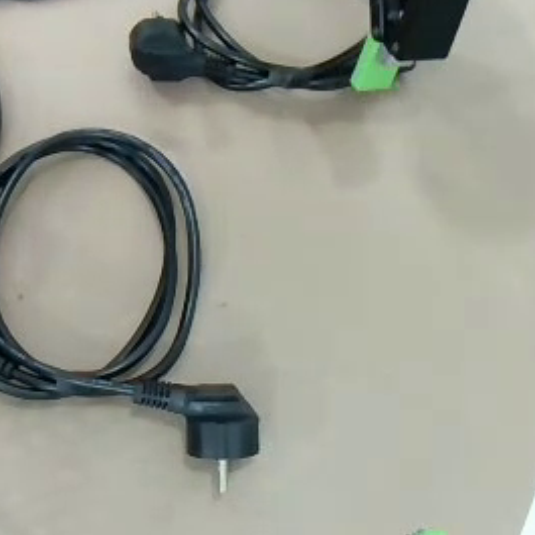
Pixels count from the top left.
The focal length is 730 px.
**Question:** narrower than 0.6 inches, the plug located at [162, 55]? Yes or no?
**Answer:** no

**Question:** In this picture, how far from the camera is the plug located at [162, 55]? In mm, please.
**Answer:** Somewhere near 417 millimeters.

